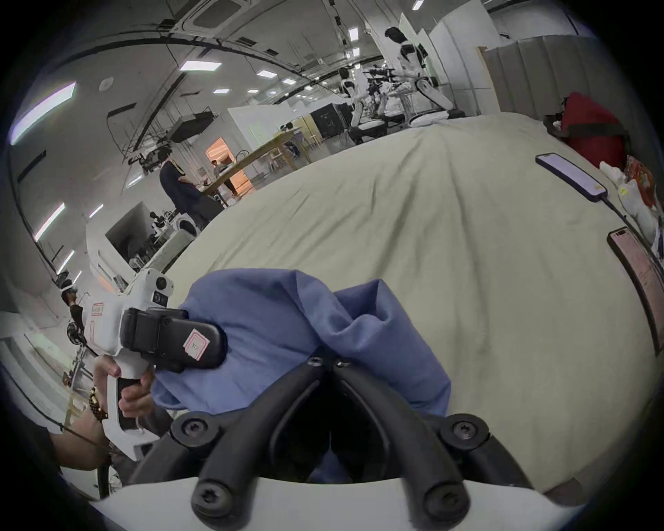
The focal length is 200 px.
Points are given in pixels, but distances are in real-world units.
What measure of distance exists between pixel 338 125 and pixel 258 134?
3.113m

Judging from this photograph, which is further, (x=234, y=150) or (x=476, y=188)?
(x=234, y=150)

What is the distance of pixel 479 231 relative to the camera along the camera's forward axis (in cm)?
17.5

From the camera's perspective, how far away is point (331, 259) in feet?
0.839

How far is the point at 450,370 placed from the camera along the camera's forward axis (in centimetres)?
10.7

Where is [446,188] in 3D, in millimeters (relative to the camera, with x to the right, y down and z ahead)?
(181, -122, 260)

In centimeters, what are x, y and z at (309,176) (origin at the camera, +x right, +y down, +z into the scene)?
(-8.8, -34.8, 71.6)

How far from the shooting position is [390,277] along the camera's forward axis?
0.631 feet

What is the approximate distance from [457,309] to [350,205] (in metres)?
0.268

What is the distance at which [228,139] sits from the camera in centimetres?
551.6

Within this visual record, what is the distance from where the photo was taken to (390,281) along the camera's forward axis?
7.41 inches

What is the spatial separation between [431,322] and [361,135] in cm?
374.5

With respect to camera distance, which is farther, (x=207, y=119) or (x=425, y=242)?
(x=207, y=119)

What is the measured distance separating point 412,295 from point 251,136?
25.891 ft

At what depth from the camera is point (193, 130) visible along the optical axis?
15.242 feet

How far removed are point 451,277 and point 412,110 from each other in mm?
4548

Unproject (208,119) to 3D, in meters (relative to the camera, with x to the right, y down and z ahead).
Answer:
(-4.363, -5.160, 4.721)

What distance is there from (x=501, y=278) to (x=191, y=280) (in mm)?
673

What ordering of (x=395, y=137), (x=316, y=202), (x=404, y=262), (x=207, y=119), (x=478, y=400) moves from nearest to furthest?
(x=478, y=400)
(x=404, y=262)
(x=316, y=202)
(x=395, y=137)
(x=207, y=119)

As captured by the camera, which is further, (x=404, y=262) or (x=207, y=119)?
(x=207, y=119)

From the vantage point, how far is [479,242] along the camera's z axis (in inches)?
6.59

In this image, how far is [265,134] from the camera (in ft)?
20.628

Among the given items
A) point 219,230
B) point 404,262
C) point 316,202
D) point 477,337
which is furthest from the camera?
point 219,230
